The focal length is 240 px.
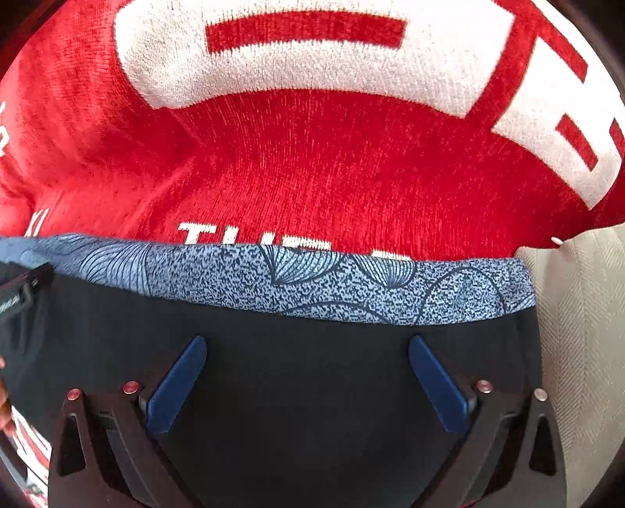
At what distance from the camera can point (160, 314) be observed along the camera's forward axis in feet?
0.402

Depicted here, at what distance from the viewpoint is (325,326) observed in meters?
0.123

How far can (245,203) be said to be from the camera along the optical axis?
0.466 feet

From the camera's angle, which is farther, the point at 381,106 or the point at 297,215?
the point at 297,215

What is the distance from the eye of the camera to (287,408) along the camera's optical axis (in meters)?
0.107

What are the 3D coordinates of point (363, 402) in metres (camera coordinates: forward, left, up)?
(0.108, -0.029, -0.070)

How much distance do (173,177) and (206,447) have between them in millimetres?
180

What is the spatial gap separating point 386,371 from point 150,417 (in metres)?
0.111

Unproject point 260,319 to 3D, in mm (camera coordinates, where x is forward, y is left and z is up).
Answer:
(124, 25, -28)

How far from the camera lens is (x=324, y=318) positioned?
0.408 ft

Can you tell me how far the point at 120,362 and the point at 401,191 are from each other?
0.216 m

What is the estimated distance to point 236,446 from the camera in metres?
0.098

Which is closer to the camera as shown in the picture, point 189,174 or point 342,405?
point 342,405

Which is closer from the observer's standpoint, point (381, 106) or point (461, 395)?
point (461, 395)

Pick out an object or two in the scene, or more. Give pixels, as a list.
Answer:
- red blanket (313, 163)
- band (273, 273)
- cream ribbed cushion (586, 332)

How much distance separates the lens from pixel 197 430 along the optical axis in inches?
3.95

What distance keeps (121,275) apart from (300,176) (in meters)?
0.137

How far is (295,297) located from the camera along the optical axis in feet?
0.409
